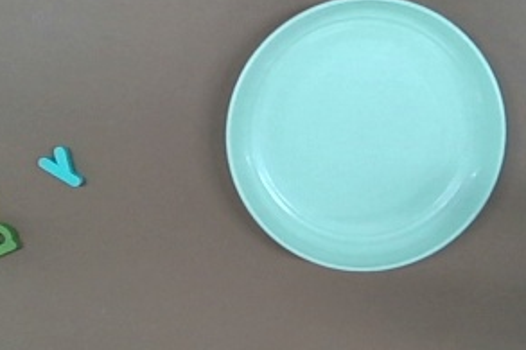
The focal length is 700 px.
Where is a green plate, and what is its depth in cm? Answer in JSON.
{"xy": [365, 135], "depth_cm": 51.5}
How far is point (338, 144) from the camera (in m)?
0.516
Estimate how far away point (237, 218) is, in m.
0.537
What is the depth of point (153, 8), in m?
0.509
